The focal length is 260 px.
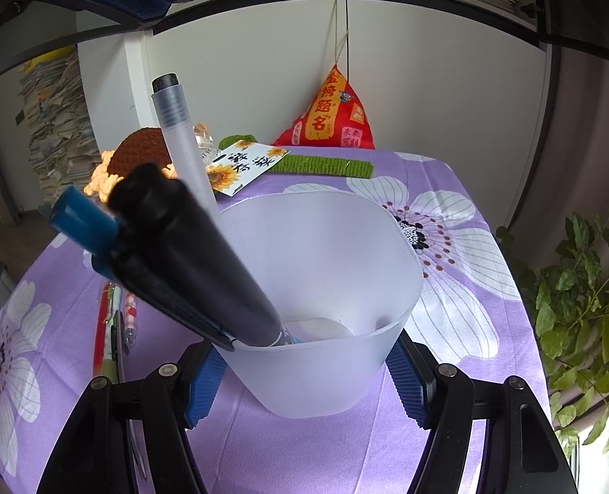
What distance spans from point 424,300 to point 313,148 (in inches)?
11.71

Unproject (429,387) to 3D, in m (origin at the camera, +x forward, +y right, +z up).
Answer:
(0.067, 0.040, -0.045)

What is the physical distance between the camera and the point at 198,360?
0.261 ft

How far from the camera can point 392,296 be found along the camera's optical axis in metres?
0.103

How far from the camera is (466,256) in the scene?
0.653 ft

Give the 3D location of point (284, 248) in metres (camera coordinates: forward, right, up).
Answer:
(0.120, -0.009, -0.001)

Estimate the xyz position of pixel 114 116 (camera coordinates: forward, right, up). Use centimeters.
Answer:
(51.5, -53.7, 37.0)

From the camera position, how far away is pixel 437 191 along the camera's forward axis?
282mm

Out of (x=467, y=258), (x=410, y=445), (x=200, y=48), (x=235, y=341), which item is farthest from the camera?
(x=200, y=48)

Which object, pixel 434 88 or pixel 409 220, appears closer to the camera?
pixel 409 220

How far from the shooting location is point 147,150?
281mm

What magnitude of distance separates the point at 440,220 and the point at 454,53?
17.91 inches

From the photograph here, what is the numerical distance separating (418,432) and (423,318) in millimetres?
78

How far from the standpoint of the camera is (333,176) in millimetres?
314

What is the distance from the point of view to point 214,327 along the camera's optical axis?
2.53 inches

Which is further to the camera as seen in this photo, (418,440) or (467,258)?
(467,258)

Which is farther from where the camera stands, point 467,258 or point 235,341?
point 467,258

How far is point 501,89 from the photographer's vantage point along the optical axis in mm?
386

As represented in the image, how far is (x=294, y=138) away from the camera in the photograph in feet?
1.503

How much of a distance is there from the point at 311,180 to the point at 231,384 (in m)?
0.242

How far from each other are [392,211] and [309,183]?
10.3 cm

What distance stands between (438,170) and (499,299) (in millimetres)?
232

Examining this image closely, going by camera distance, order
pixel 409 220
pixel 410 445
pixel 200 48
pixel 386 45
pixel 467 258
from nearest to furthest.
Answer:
1. pixel 410 445
2. pixel 467 258
3. pixel 409 220
4. pixel 386 45
5. pixel 200 48
